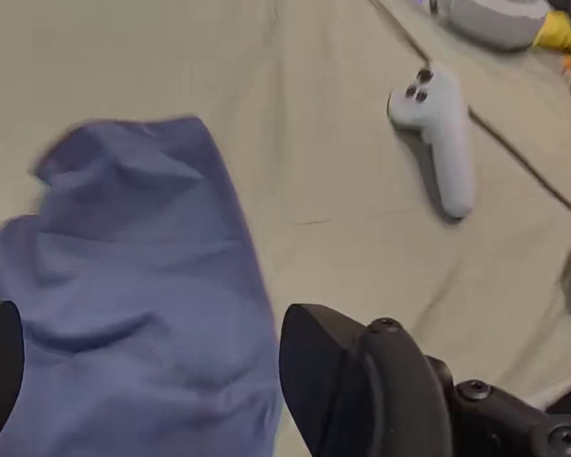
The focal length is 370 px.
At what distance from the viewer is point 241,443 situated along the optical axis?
0.188m

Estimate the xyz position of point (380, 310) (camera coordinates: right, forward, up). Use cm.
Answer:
(6.3, 24.0, -5.4)

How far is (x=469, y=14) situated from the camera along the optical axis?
0.347 m

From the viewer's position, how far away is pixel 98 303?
0.649 feet

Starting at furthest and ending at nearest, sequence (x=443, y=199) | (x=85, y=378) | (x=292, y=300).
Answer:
1. (x=443, y=199)
2. (x=292, y=300)
3. (x=85, y=378)

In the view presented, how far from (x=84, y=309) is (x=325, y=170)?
0.191 metres

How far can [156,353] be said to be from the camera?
0.648ft

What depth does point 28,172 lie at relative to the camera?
9.05 inches

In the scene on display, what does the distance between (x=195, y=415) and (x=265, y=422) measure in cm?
3.9

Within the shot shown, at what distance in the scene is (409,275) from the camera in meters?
0.253

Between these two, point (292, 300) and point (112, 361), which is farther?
point (292, 300)

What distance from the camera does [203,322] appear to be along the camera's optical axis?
21.1cm

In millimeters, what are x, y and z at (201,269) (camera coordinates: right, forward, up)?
(-50, 224, -26)

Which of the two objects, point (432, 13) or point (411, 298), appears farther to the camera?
point (432, 13)

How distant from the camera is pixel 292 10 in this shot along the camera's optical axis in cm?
35.8

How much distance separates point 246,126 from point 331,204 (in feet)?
0.297

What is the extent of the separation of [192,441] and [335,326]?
0.450 ft

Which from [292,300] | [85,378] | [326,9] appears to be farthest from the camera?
[326,9]

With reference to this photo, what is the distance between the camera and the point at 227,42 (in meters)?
0.320

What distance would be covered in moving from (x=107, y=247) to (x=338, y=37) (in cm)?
29.8

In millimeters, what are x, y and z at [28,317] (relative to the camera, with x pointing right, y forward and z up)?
(-148, 182, -63)

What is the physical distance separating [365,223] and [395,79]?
0.517 ft

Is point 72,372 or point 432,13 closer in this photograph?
point 72,372
